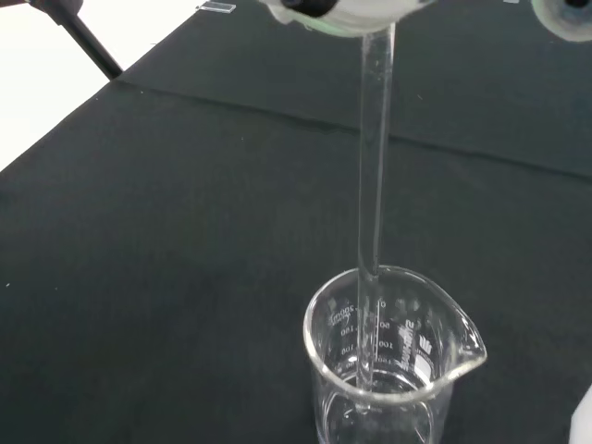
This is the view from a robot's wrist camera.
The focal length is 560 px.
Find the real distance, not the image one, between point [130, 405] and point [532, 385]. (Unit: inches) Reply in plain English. Around 8.9 inches, point to point.
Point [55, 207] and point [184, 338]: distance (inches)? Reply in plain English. 6.9 inches or so.
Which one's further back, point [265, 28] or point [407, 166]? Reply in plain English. The more distant is point [265, 28].
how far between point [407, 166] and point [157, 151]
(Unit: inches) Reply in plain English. 8.5 inches or so.
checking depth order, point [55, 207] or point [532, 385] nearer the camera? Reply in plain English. Point [532, 385].
